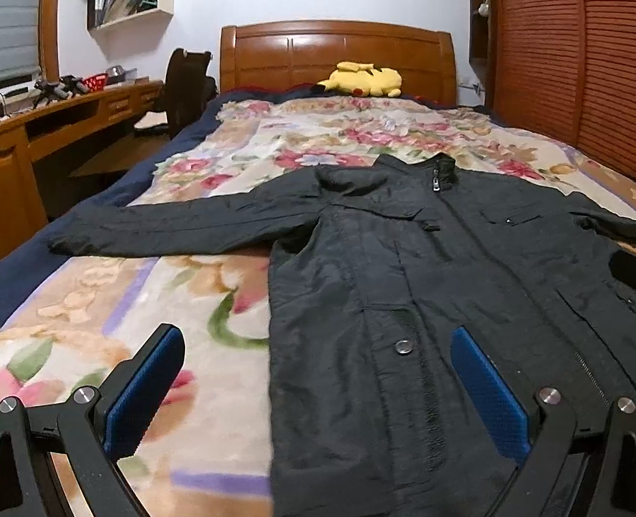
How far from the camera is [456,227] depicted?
0.430 m

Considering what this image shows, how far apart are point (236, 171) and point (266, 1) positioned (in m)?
1.541

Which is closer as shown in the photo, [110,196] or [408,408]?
[408,408]

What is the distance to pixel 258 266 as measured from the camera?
0.357 meters

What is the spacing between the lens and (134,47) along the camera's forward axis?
4.829 ft

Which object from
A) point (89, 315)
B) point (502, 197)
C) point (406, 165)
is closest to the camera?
point (89, 315)

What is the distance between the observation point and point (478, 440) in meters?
0.161

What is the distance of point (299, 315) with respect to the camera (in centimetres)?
27.5

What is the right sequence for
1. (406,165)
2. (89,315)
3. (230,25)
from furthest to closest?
(230,25)
(406,165)
(89,315)

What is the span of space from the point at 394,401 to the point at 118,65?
228.7 centimetres

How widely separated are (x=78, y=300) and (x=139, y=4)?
1936 mm

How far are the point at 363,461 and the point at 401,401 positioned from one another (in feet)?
0.175

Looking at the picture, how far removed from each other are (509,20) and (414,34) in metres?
0.621

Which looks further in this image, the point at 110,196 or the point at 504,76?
the point at 504,76

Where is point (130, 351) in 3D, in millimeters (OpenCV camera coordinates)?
(-162, 83, 236)

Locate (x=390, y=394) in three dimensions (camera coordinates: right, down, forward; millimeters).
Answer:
(50, 94, 202)

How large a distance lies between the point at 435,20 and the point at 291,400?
217.7 cm

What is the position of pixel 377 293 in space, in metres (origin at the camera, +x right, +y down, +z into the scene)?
(0.057, 0.034, 0.304)

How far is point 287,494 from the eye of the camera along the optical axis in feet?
0.472

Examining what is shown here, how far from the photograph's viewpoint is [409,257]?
348 millimetres

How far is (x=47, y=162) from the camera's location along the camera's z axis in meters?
0.846

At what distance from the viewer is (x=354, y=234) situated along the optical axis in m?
0.371

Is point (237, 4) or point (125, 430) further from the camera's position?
point (237, 4)
